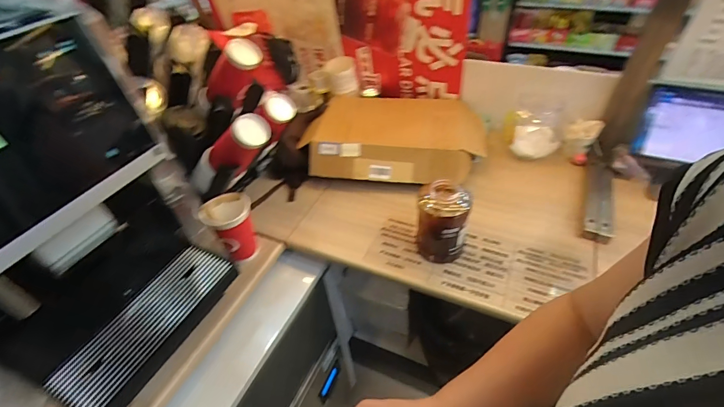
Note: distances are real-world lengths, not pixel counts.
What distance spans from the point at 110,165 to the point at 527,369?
1.09m

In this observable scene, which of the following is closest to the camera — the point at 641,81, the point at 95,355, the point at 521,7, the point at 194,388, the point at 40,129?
the point at 95,355

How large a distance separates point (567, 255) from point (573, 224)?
0.09m

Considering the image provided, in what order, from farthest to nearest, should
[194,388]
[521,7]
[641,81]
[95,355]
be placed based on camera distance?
1. [521,7]
2. [641,81]
3. [194,388]
4. [95,355]

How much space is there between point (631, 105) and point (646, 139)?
90 mm

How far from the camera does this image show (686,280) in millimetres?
223

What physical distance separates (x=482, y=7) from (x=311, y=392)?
2167mm

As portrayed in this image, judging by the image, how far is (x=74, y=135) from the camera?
35.73 inches

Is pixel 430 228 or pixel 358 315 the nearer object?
pixel 430 228

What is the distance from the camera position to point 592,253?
2.351 feet

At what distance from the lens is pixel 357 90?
1.07m

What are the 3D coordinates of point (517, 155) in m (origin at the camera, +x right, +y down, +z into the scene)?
(0.389, -0.119, 0.909)

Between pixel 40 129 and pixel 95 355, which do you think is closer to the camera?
pixel 95 355

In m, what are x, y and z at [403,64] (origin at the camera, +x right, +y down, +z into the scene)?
(0.114, -0.382, 0.999)

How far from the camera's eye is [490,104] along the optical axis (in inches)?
43.43

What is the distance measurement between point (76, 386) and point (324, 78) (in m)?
0.88

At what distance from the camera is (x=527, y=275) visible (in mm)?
693

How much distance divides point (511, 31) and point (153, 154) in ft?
8.07

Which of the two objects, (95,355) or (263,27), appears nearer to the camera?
(95,355)

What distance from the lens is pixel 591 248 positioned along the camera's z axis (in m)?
0.72

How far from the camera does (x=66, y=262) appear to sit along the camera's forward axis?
44.5 centimetres

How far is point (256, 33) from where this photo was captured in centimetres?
101.1

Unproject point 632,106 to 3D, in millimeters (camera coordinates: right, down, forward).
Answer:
(609, -219, 820)
